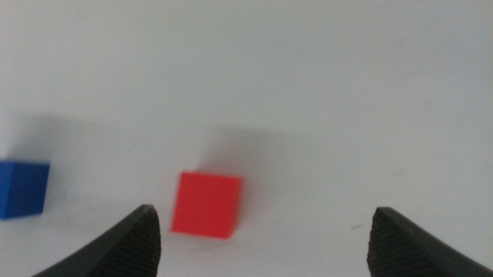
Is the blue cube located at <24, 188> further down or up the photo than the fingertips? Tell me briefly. The blue cube located at <24, 188> is further up in the photo.
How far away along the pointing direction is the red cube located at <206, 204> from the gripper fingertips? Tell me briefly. Approx. 12.7cm.
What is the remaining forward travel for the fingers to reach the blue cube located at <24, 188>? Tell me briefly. 17.7cm.
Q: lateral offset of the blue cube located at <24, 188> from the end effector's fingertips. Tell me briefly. Roughly 20.6cm left.
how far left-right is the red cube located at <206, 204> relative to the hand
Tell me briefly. Estimate: 3.6cm left.
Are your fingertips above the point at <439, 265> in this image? Yes.
